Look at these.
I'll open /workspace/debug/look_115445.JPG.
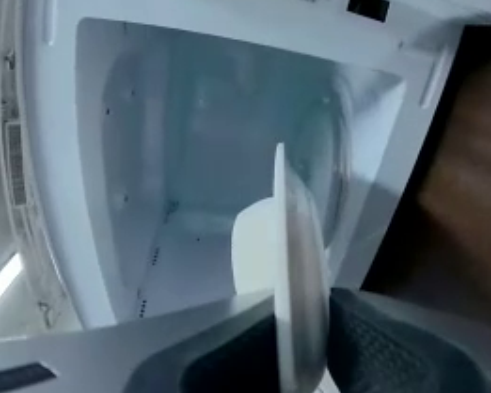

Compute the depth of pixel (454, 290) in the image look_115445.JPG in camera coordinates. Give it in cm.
~14.5 cm.

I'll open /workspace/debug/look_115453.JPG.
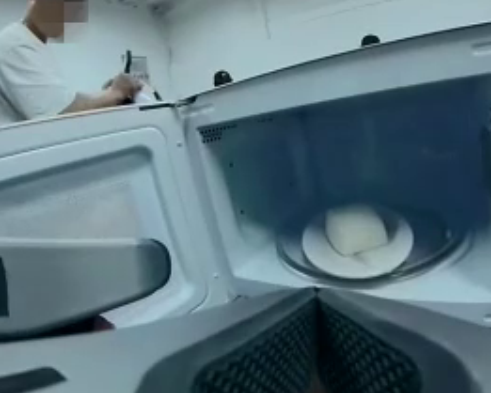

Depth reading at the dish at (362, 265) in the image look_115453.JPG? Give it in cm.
~26.5 cm.

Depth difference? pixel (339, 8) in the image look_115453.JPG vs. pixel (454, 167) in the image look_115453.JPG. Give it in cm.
~241.5 cm.

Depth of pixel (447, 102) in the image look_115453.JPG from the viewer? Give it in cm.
~33.8 cm.

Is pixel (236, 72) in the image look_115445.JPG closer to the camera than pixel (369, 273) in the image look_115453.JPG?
No.

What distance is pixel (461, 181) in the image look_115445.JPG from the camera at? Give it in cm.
~14.3 cm.

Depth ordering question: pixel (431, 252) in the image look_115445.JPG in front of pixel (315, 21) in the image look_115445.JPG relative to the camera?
No.

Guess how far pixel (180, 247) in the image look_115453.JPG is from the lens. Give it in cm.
~30.9 cm.

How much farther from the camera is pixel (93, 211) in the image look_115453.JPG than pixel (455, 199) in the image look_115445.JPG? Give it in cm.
11.3 cm.

